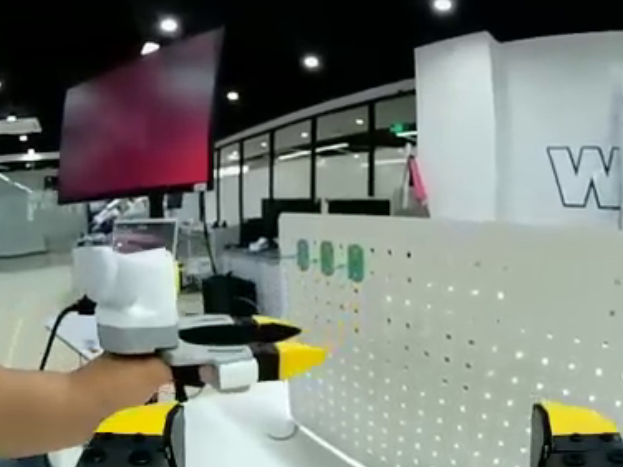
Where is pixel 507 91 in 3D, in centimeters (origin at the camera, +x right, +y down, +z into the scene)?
(156.1, -118.8, 236.8)

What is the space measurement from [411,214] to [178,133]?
2.317 metres

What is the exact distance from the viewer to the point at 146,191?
0.726 m

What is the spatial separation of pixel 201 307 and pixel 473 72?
3592mm

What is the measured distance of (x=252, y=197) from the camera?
564.1 cm

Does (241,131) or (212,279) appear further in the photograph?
(241,131)

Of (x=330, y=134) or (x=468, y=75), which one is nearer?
(x=468, y=75)

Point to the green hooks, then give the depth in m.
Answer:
[327, 260], 0.451 m

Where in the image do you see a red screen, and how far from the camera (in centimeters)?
[144, 115], 71.4 centimeters

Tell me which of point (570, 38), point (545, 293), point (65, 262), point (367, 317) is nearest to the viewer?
point (545, 293)

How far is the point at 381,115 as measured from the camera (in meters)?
4.029

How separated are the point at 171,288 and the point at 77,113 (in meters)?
0.920

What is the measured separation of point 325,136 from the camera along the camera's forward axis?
4.786 meters

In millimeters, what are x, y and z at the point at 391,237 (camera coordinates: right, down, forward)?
(85, 4, 366)

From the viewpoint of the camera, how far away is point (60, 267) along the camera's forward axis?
4.483 meters

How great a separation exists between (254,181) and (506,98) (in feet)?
13.399

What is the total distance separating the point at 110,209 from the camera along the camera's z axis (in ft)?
14.032

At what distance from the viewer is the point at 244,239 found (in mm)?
3120

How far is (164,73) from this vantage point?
0.692 m
